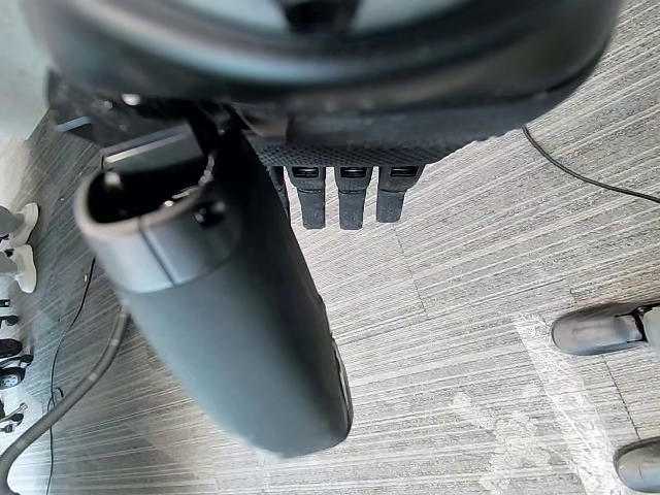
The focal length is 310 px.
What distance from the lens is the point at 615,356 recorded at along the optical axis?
48.4cm

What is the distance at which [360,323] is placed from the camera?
27.71 inches

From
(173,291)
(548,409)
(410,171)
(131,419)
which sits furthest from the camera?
(131,419)

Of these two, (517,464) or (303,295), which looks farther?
(517,464)

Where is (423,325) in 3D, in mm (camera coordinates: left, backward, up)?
(-177, -634, -149)

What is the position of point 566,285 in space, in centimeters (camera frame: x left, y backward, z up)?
(-38.3, -51.9, -5.5)

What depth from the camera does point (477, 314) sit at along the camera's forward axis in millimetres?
585

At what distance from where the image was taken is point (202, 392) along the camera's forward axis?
0.225ft

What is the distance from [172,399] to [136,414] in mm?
222

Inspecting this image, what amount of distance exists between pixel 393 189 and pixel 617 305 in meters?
0.538

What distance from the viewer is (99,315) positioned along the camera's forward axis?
47.68 inches

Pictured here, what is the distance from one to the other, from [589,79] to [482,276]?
0.370 meters

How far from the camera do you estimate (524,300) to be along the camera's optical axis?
548 mm

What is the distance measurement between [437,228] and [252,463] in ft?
2.510

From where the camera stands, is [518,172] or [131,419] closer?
[518,172]

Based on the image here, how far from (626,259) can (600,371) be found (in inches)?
7.14

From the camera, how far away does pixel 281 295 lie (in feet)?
0.224

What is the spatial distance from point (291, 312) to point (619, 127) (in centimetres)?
65.5

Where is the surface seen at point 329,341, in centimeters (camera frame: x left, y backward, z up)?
(0.2, -8.7, -2.5)

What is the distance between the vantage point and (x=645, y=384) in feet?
1.516

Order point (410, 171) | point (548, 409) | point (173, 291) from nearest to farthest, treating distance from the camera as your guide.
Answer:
point (173, 291) < point (410, 171) < point (548, 409)

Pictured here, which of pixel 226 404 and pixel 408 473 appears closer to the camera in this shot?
pixel 226 404

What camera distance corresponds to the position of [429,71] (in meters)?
0.047
